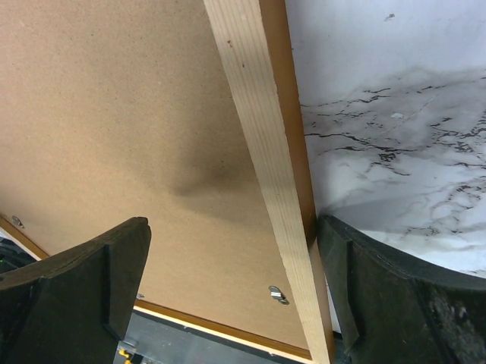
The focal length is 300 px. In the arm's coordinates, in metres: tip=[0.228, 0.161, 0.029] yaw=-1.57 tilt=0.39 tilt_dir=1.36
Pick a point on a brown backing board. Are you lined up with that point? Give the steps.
Brown backing board: at (120, 125)
Going straight down, the gripper lands at: (239, 210)
Offset right in the image ≈ -0.059 m
Offset up in the image ≈ 0.039 m
Image right, in the arm's axes = (cos(yaw), sin(yaw)) = (cos(-1.57), sin(-1.57)) = (0.001, -1.000)
Image up, in the arm's axes = (-sin(yaw), cos(yaw)) = (1.000, 0.001)
Move = offset right · image right + offset up · image up = -0.059 · (0.001, -1.000) + 0.039 · (1.000, 0.001) = (0.039, 0.059) m
Target = tip + move = (0.228, 0.161) + (0.039, 0.059) = (0.267, 0.220) m
Length of the move = √(0.039² + 0.059²) = 0.071 m
Lined up (within 0.02 m)? 0.071 ≥ 0.02, so no
